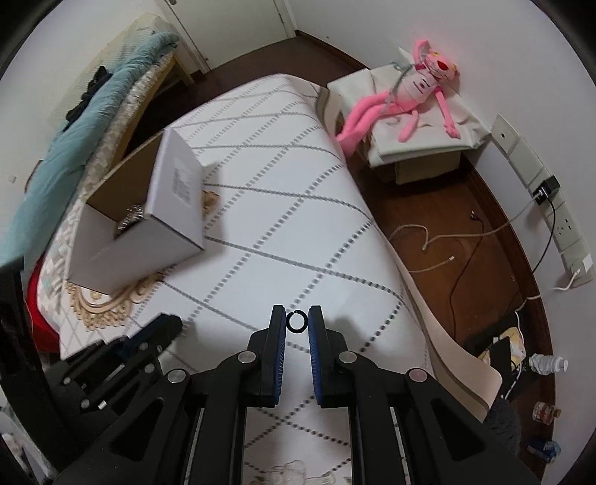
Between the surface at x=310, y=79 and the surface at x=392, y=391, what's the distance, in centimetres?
137.1 cm
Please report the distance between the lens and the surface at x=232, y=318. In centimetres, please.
It's about 16.8 cm away.
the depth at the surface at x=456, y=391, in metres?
Estimated at 0.138 m.
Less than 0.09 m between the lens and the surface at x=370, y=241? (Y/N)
N
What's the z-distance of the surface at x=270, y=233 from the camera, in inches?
Close to 7.3 in.
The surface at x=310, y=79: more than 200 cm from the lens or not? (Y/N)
N
